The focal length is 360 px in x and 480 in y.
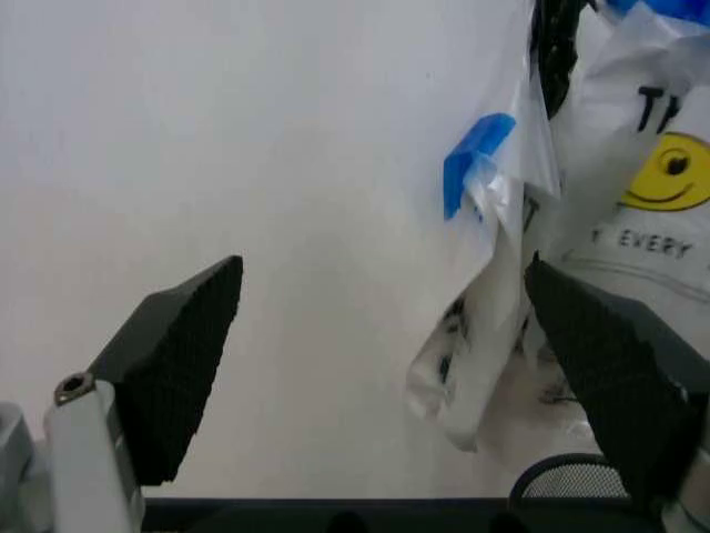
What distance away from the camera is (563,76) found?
0.412 meters

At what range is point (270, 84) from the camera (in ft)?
1.490

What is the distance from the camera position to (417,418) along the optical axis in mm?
564

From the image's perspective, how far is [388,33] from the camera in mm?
443

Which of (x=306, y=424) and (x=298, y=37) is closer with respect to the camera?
(x=298, y=37)

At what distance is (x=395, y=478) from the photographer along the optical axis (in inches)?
23.29

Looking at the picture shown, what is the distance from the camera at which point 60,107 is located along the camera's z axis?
1.503 feet

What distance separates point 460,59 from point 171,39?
14.18 inches

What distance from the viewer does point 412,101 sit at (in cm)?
46.1

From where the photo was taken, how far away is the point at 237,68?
449mm

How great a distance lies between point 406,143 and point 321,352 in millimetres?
256

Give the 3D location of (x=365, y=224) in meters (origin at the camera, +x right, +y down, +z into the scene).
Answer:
(0.017, -0.044, 0.496)

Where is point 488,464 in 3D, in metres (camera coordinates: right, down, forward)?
(0.221, 0.241, 0.586)

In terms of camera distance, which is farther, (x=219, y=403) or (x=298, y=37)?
(x=219, y=403)

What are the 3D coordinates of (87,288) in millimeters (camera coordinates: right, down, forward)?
(-384, 22, 514)

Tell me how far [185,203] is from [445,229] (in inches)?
14.00

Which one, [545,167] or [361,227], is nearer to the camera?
[545,167]

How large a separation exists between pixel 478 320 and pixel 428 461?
0.724 ft

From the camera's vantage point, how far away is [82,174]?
47.8 centimetres

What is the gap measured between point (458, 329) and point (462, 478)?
21.8 cm

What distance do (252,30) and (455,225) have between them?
32.2cm
